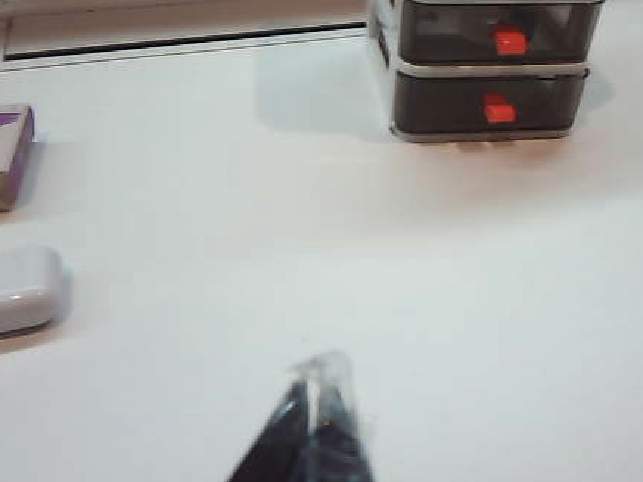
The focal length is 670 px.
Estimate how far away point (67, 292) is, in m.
0.324
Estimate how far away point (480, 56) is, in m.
0.434
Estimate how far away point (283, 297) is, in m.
0.329
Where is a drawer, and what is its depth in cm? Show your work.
Position in the image: (531, 103)
Endpoints: (394, 105), (577, 103)
Size in pixels = √((577 − 394)² + (105 − 103)²) = 183 px
True size ≈ 12.7 cm
Depth = focal length × true size ÷ size in pixels = 670 × 12.7 ÷ 183 = 46.5 cm
